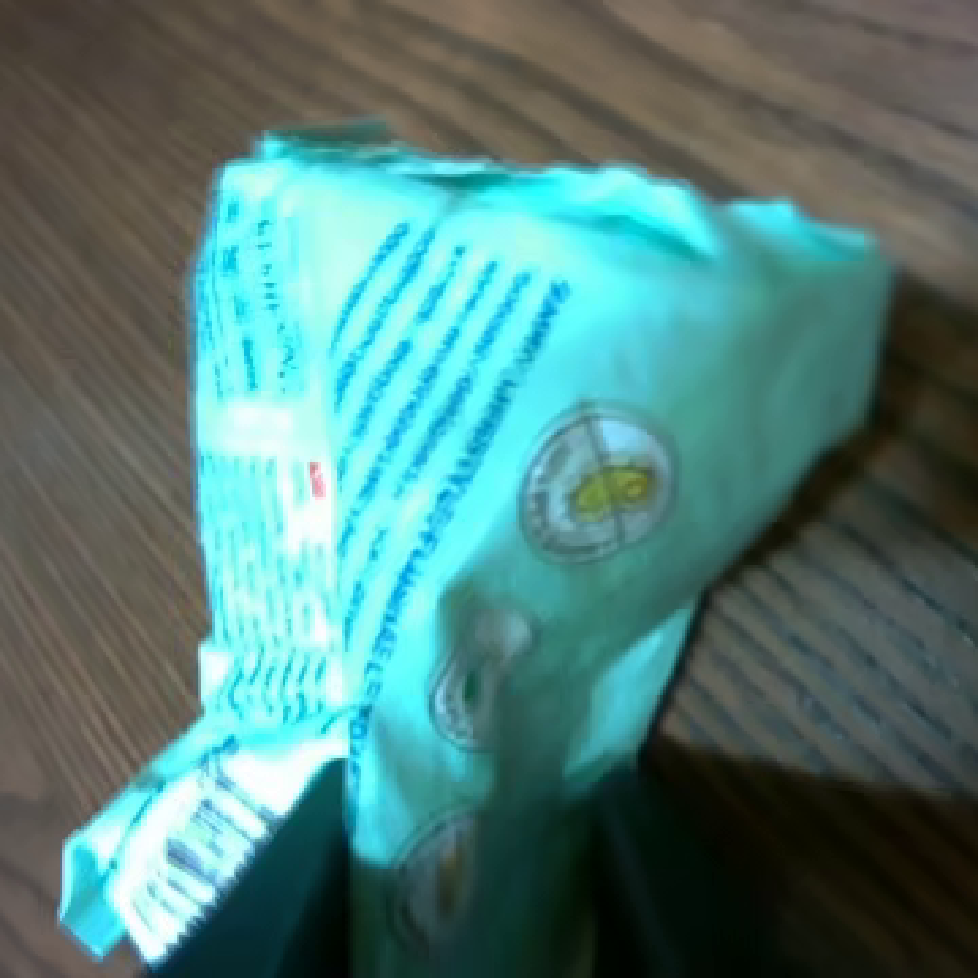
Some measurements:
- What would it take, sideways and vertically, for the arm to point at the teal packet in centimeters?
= right by 0.2; up by 5.2
